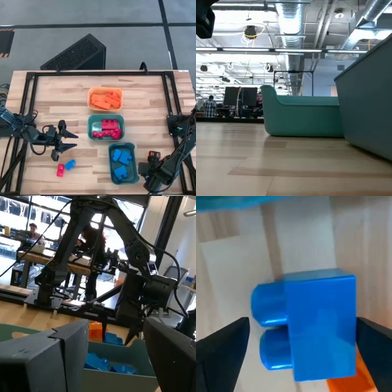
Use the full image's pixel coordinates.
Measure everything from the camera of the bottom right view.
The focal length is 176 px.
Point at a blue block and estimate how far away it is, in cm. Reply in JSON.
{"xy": [319, 327], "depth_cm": 9.9}
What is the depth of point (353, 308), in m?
0.096
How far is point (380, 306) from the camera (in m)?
0.131
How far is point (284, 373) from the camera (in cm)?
14.6
